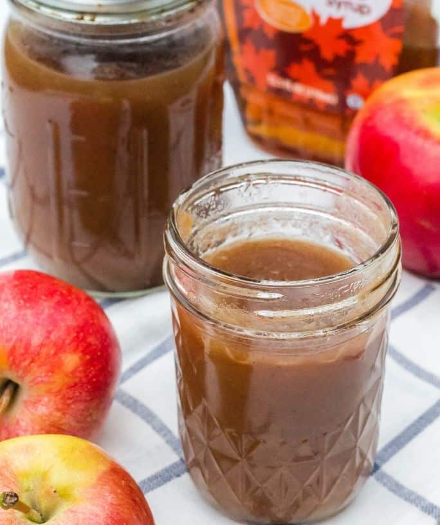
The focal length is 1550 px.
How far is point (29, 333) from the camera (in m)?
0.519
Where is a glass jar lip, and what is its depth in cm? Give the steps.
Position in the image: (279, 284)
Endpoints: (165, 233), (397, 231)
Span in the image = √((397 - 165)² + (233 - 231)²) = 232 px
Actual span ≈ 7.0 cm
Depth = focal length · actual span / span in the image = 1550 · 7.0 / 232 = 46.8 cm
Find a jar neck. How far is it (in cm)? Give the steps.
Position in the image: (278, 296)
Endpoints: (166, 256), (399, 277)
Span in the image = √((399 - 166)² + (277 - 256)²) = 234 px
Actual span ≈ 7.1 cm
Depth = focal length · actual span / span in the image = 1550 · 7.1 / 234 = 47.0 cm
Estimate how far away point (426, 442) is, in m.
0.543
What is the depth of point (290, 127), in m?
0.686
